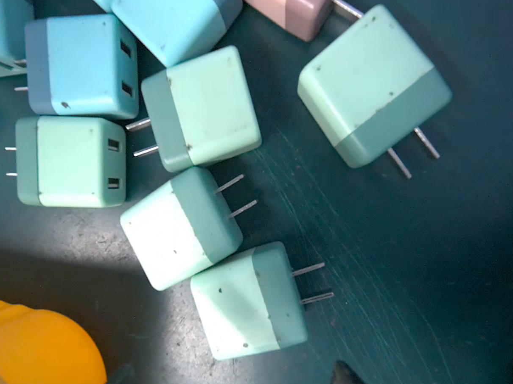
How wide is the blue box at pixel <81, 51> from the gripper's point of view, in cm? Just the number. 5.0
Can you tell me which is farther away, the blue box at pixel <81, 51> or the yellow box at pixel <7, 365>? blue box
